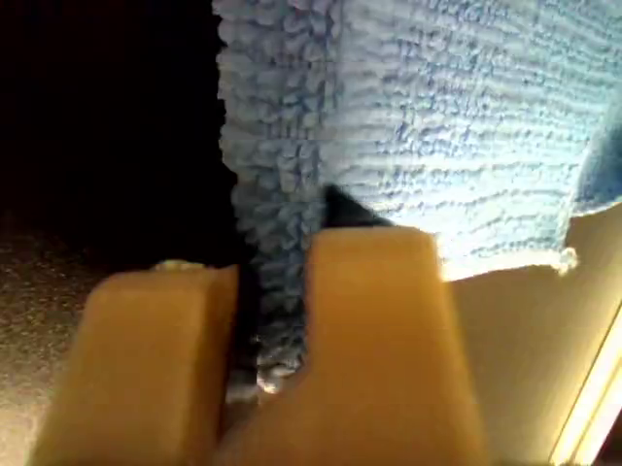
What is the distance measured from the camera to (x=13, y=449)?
0.357 ft
